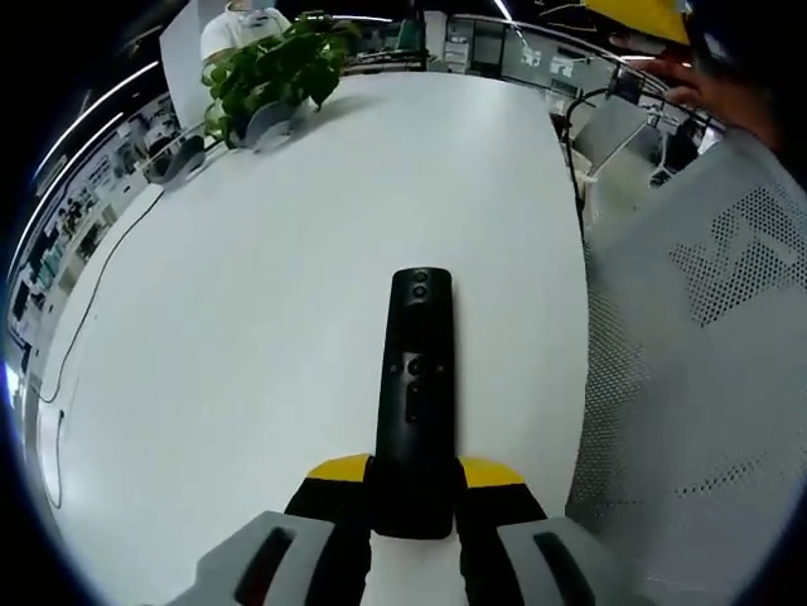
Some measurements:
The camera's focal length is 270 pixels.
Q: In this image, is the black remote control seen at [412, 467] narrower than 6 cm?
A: Yep.
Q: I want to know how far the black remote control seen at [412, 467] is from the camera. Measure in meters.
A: ~0.097 m.
